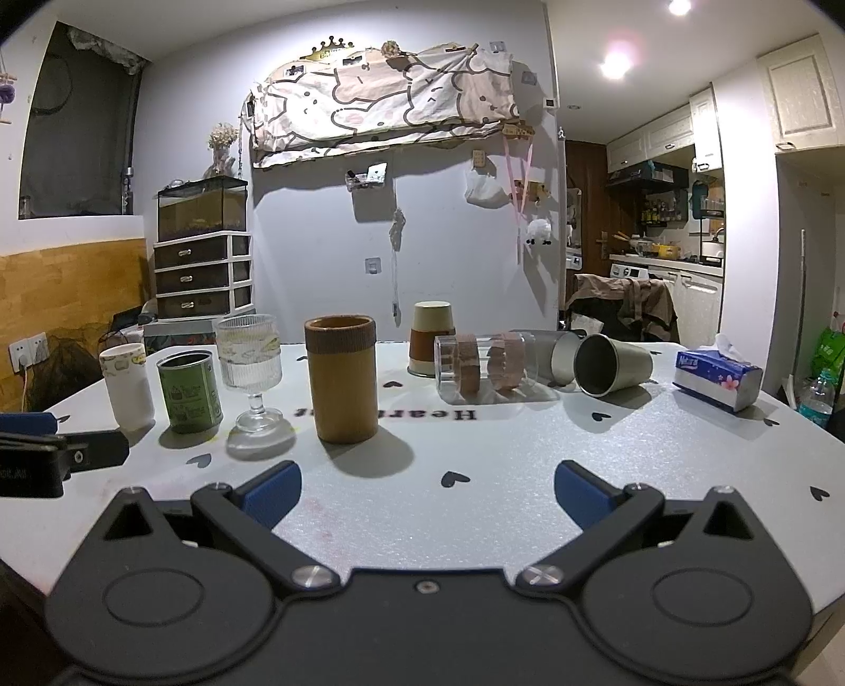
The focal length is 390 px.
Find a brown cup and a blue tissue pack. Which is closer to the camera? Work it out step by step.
Brown cup: at (338, 341), depth ~ 35.3 cm
Blue tissue pack: at (717, 379), depth ~ 41.7 cm
Depths: 35.3 < 41.7
Answer: brown cup
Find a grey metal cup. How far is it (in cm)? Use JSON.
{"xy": [608, 365], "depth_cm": 48.4}
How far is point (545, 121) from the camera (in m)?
1.131
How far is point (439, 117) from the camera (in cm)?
111.8
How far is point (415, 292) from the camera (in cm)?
133.8
